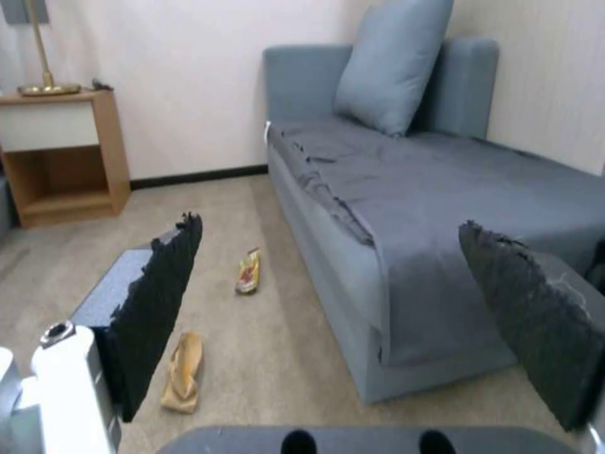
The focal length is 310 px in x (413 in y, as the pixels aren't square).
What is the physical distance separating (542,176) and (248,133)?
147.3 cm

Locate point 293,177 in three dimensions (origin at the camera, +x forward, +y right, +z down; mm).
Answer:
(1057, -32, -129)

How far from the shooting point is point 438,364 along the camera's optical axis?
2.202 ft

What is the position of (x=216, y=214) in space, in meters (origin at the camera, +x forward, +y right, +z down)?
(1.504, -0.425, -0.048)

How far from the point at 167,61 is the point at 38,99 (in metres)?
0.606

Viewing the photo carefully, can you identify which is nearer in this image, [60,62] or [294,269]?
[294,269]

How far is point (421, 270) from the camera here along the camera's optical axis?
0.541m

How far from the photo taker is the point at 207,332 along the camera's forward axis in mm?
875

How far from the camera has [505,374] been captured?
0.728 m

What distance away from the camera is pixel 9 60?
4.876 feet

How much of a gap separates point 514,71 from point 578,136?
29.1 cm

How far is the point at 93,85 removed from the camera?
158.6cm

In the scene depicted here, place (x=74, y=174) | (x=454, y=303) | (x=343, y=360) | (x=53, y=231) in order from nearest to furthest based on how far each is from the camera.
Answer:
1. (x=454, y=303)
2. (x=343, y=360)
3. (x=53, y=231)
4. (x=74, y=174)

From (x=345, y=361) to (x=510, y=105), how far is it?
3.056 feet

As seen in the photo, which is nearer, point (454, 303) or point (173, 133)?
point (454, 303)

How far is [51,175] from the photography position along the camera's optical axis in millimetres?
1609

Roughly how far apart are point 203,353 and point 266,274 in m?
0.335

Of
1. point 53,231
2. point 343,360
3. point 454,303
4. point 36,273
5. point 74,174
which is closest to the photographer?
point 454,303

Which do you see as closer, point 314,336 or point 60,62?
point 314,336

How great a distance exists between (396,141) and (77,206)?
147.1 centimetres

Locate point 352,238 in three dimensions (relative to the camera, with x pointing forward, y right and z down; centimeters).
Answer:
(62.1, 10.1, 1.8)

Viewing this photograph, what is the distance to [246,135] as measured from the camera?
1.873m

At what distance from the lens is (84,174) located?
1656 mm
